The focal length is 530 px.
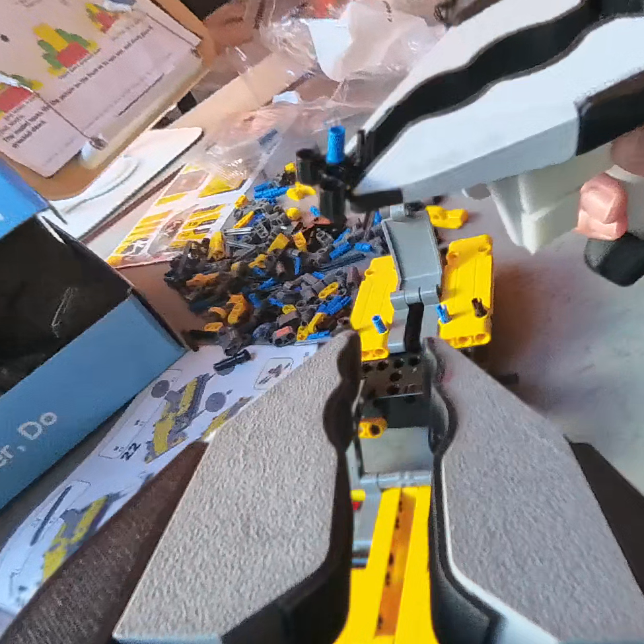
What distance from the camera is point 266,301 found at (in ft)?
1.23

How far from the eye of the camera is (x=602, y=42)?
15.0 cm

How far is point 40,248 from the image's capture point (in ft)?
1.23

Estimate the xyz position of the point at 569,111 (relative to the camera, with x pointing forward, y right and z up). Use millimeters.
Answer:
(140, 66, 54)

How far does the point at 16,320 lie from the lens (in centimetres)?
38.9

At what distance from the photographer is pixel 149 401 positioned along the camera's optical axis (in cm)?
35.3

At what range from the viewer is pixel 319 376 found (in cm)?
11.3

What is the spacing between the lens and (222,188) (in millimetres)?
561

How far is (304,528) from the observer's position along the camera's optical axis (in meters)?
0.08

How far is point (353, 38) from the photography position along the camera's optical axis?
0.49m

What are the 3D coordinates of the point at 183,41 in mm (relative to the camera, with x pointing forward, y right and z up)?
(669, -144, 302)

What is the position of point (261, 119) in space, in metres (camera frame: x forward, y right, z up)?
(0.562, -0.051, 0.189)
